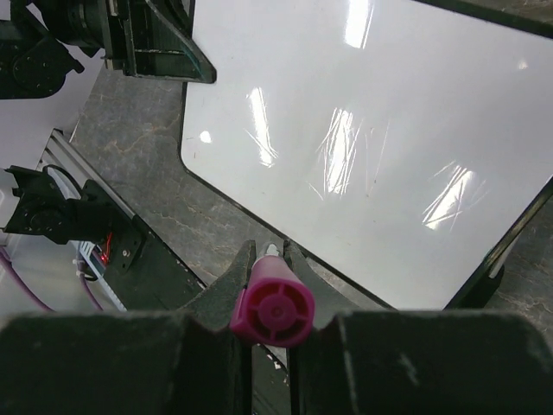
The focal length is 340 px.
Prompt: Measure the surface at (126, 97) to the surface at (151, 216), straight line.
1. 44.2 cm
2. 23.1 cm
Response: 2.

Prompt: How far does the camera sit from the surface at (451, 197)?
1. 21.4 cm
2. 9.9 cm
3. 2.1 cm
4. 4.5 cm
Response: 1.

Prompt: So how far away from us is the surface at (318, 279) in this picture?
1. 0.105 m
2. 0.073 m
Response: 1.

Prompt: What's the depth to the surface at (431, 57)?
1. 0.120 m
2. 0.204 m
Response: 2.

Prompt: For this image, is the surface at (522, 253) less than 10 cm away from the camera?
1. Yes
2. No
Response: 2.

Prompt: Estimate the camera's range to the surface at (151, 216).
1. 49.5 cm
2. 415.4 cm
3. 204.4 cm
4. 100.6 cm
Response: 1.

